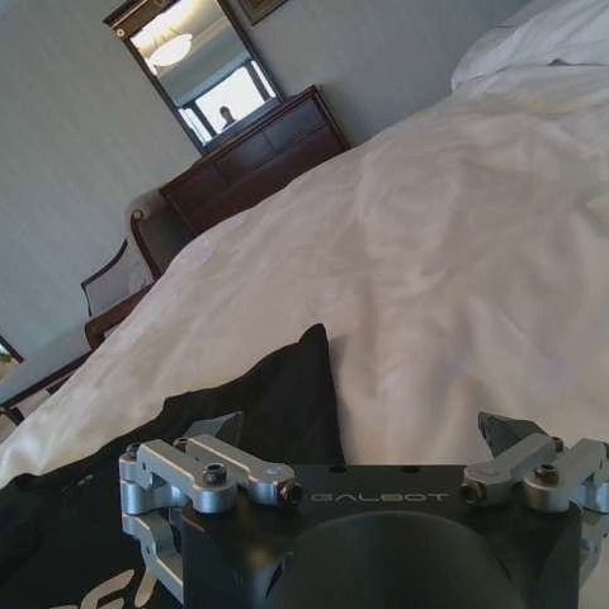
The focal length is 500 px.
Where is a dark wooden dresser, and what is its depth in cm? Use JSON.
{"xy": [297, 136], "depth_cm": 296.2}
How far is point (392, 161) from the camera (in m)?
0.843
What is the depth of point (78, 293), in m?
3.925
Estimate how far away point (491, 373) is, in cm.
27.5
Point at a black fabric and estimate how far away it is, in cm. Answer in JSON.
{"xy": [46, 539], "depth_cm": 38.2}
